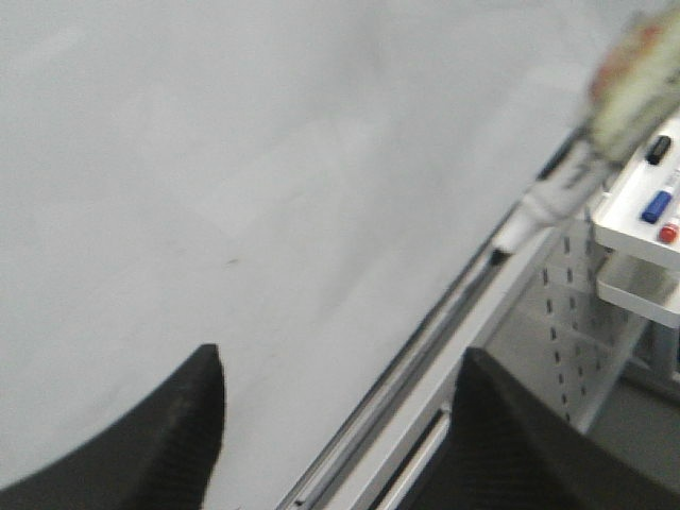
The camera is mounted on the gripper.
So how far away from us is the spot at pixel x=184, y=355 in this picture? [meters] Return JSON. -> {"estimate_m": 0.197}
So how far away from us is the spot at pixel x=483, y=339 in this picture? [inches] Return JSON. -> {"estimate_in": 14.5}
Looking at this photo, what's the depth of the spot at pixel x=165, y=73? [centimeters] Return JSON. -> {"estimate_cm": 16.2}
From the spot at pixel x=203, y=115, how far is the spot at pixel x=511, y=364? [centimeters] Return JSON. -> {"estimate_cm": 36.5}
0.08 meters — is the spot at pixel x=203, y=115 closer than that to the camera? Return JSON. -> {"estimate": false}
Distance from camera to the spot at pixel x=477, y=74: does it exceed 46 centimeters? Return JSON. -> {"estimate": false}
